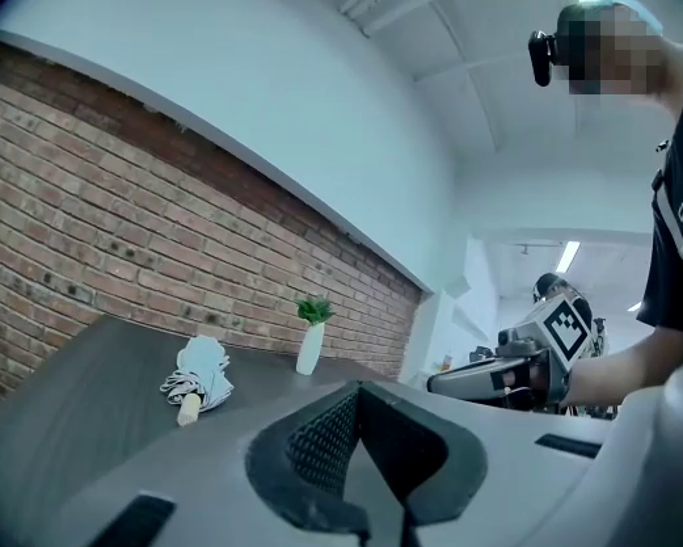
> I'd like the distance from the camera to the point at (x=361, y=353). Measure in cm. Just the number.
122.3
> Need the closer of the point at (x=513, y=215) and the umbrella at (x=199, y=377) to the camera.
umbrella at (x=199, y=377)
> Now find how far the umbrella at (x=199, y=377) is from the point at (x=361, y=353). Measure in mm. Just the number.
1061
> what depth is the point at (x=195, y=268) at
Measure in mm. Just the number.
632
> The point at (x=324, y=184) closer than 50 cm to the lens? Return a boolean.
False
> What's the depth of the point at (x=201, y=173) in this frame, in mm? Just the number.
619
